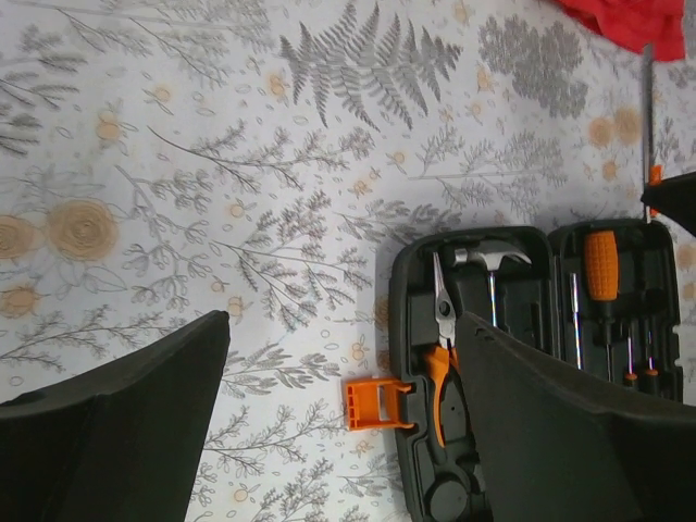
- Want to know: the screwdriver near (600, 244) or the pliers, nearer the gripper tips?
- The pliers.
- Which way should the end effector shift to line up with the case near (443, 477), left or right?
- Right.
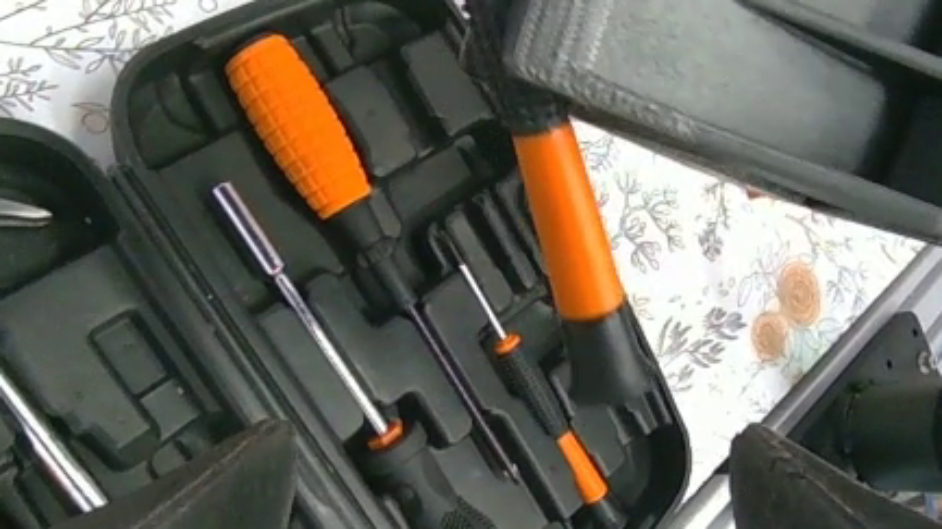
- Want to know: the case near (125, 310) or the small screwdriver near (521, 375), nearer the gripper tips?
- The case.
